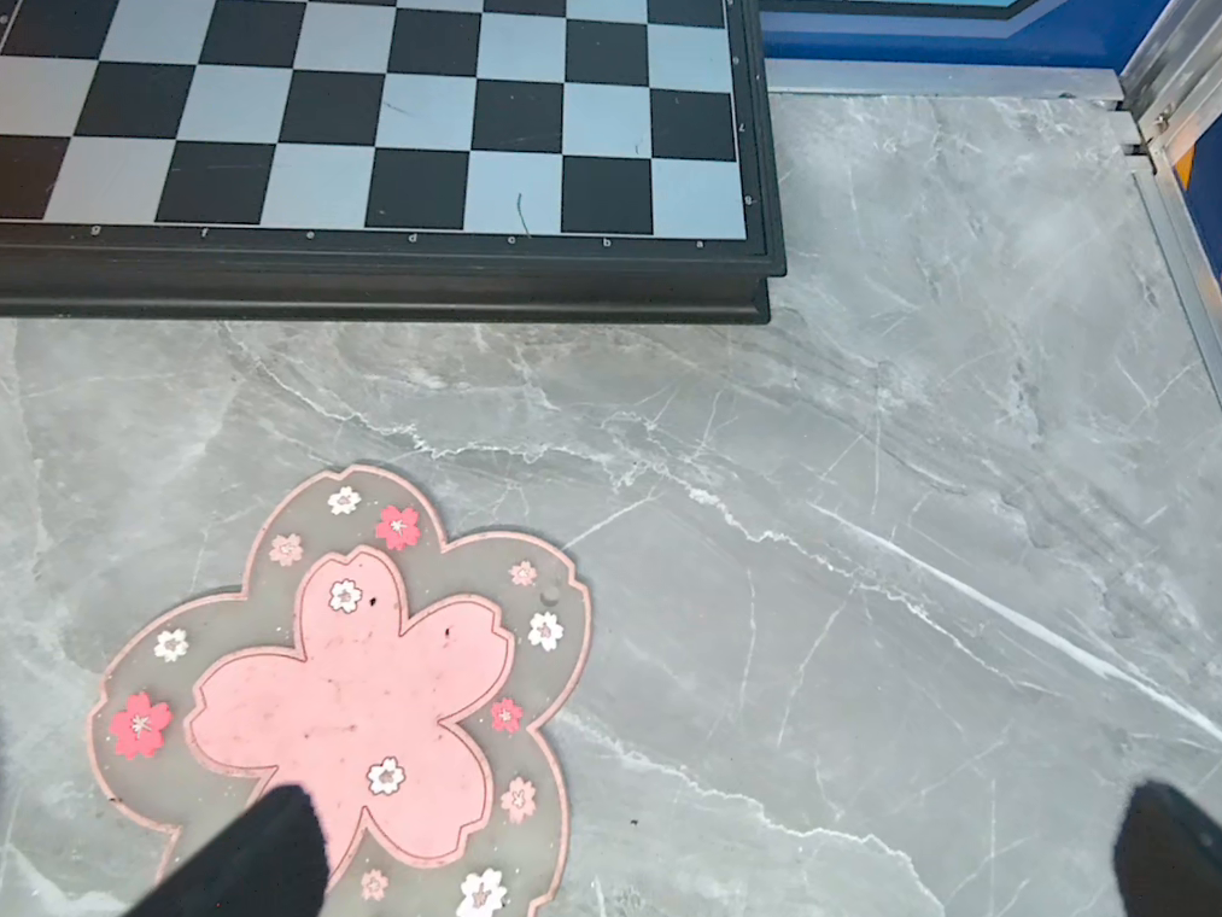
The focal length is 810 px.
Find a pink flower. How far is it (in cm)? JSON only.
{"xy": [138, 728], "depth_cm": 25.3}
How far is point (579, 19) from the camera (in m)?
0.356
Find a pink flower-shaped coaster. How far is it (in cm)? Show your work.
Pixel: (387, 663)
Opposite edges: (244, 584), (539, 907)
Apparent size = √((539 − 244)² + (907 − 584)²) = 437 px
Physical size ≈ 13.8 cm
Distance from the camera = focal length × physical size ÷ apparent size = 810 × 13.8 ÷ 437 = 25.6 cm
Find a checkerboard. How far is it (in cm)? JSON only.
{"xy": [210, 85], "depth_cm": 31.7}
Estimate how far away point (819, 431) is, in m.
0.329
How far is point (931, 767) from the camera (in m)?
0.280
